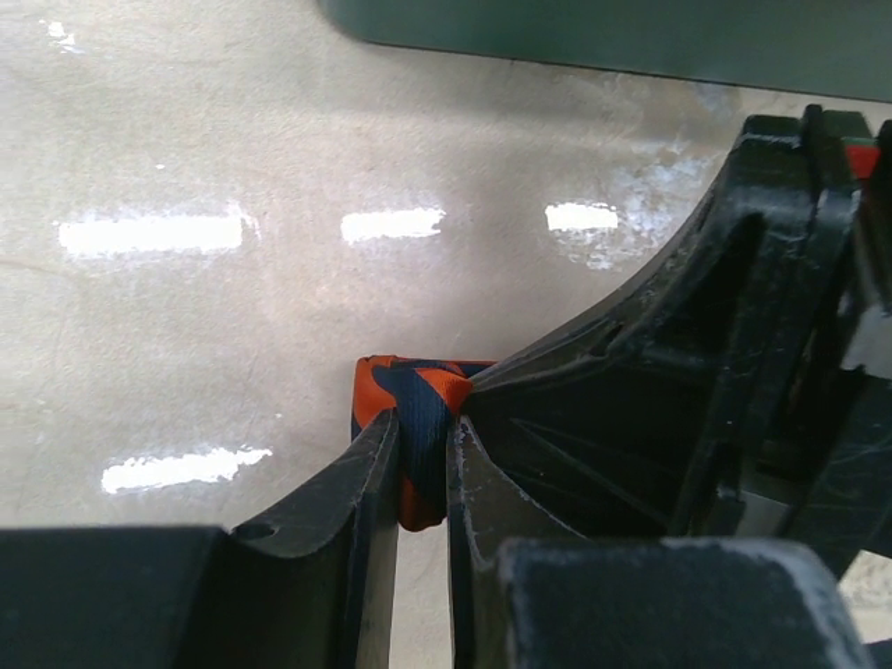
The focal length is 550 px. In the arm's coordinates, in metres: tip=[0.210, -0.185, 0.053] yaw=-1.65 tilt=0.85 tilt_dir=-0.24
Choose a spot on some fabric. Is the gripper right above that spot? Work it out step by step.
Fabric: pixel (425, 390)
Going straight down, the gripper lands at: (424, 428)
Error right in the picture: about -0.002 m
Error up in the picture: about 0.012 m
Picture right, in the arm's axes = (cos(yaw), sin(yaw)) = (cos(-1.65), sin(-1.65)) = (-0.079, -0.997)
Picture up, in the arm's axes = (-sin(yaw), cos(yaw)) = (0.997, -0.079)
Move = error right * picture right + error up * picture up = -0.002 * (-0.079, -0.997) + 0.012 * (0.997, -0.079) = (0.012, 0.001) m
Goal = tip + move = (0.210, -0.185) + (0.012, 0.001) = (0.222, -0.184) m
Length of the move = sqrt(0.012^2 + 0.001^2) = 0.012 m
Lined up (within 0.02 m)? 0.012 < 0.02, so yes
